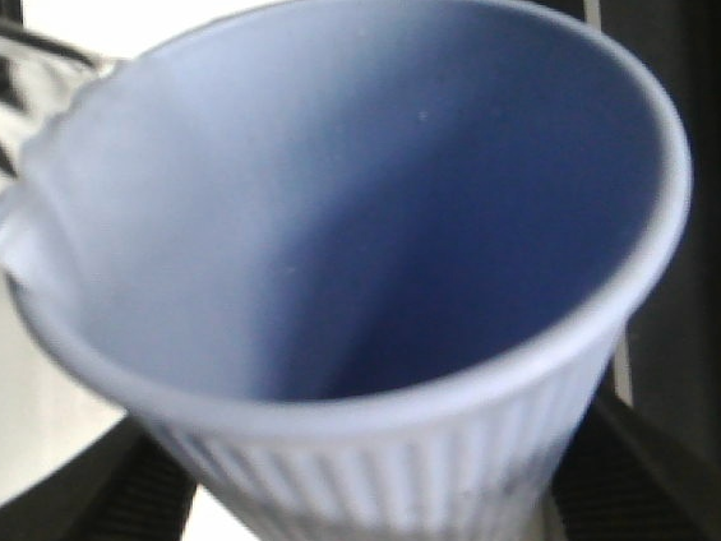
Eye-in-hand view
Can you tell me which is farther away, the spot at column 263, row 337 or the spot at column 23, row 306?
The spot at column 263, row 337 is deeper.
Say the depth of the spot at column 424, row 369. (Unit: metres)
Its depth is about 0.143 m.
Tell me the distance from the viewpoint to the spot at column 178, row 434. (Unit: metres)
Around 0.061 m.
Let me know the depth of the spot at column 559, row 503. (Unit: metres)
Looks like 0.112 m.
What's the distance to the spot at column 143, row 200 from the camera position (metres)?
It's about 0.098 m away.
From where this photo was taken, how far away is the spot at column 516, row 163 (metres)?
Around 0.098 m.
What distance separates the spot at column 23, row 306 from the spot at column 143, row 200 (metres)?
The distance is about 0.029 m.
